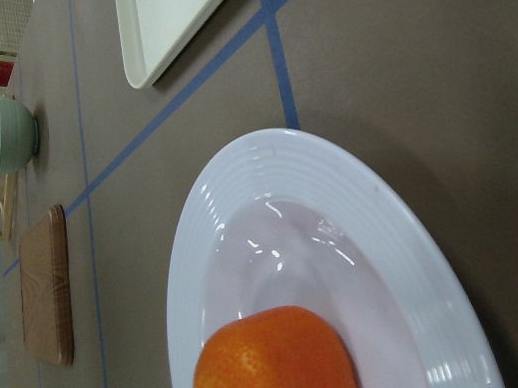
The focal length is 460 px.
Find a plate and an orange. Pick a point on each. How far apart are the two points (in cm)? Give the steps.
Plate: at (289, 222), depth ≈ 21.5 cm
Orange: at (282, 347), depth ≈ 18.6 cm
Difference across the image ≈ 4.6 cm
Depth difference = 21.5 − 18.6 = 2.9 cm
Straight-line distance = √(difference across the image² + depth difference²) = √(4.6² + 2.9²) = 5.4 cm
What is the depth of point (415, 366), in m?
0.166
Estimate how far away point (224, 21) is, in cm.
30.3
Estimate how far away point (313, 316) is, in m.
0.207
